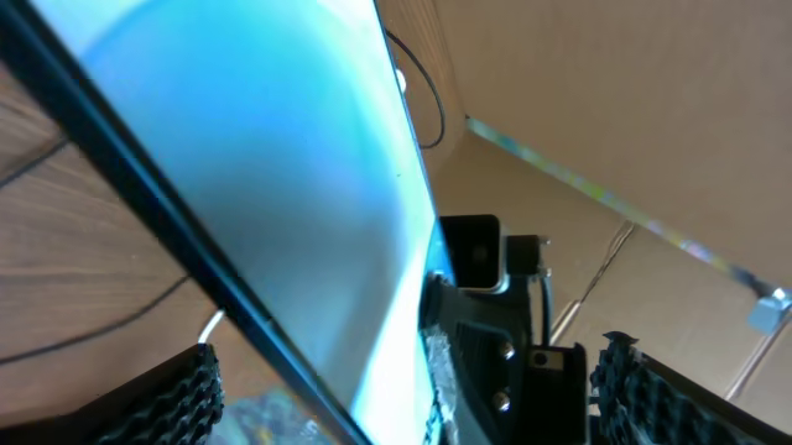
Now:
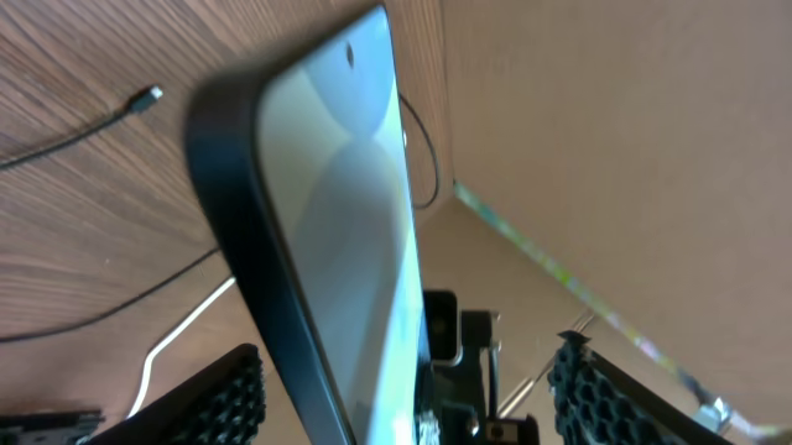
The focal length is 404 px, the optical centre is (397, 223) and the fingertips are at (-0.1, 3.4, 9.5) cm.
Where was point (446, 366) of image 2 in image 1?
[484, 293]
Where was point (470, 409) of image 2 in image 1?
[504, 333]
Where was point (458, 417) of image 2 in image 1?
[488, 339]
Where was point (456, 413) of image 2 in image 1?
[484, 334]
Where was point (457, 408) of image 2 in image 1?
[484, 329]
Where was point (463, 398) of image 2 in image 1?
[492, 320]
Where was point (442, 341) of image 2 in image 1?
[481, 269]
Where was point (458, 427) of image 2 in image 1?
[489, 350]
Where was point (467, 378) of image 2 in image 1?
[510, 306]
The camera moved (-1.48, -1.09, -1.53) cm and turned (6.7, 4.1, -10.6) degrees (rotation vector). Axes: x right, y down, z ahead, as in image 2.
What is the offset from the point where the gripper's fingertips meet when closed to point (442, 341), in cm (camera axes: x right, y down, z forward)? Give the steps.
Match in image 1: (481, 269)
Lens distortion: small
Without the rotation = (481, 269) rotated by (-6.7, -4.1, 10.6) degrees = (439, 329)
Parallax in y = 329 − 341 = -12 px
Pixels from centre = 329 − 223 = 106 px
Depth = (focal length × move down − pixels from centre × move ahead) ÷ parallax = (404 × (-1.09) − 106 × (-1.53)) ÷ (-12) = (-440.36 − (-162.18)) ÷ (-12) = -278.18 ÷ (-12) = 23.2 cm
Right of the camera = (x − centre x) × depth ÷ focal length = (442 − 397) × 23.2 ÷ 404 = 2.6 cm
Down from the camera = (y − centre y) × depth ÷ focal length = (341 − 223) × 23.2 ÷ 404 = 6.8 cm
Offset = (right, down, depth) − fingertips = (2.6, 6.8, 23.2) − (-0.1, 3.4, 9.5) = (2.7, 3.4, 13.7) cm
Is that point where the fingertips would close? no
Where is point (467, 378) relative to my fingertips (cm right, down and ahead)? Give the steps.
Match in image 1: (510, 306)
Lens distortion: small
Without the rotation = (510, 306) rotated by (-6.7, -4.1, 10.6) degrees = (461, 372)
Parallax in x = 461 − 467 = -6 px, too small to triangulate
Estimated depth ≈ 22.1 cm
Right of the camera = (x − centre x) × depth ÷ focal length = (467 − 397) × 22.1 ÷ 404 = 3.8 cm
Down from the camera = (y − centre y) × depth ÷ focal length = (378 − 223) × 22.1 ÷ 404 = 8.5 cm
Offset = (right, down, depth) − fingertips = (3.8, 8.5, 22.1) − (-0.1, 3.4, 9.5) = (3.9, 5.1, 12.6) cm
Is that point where the fingertips would close? no
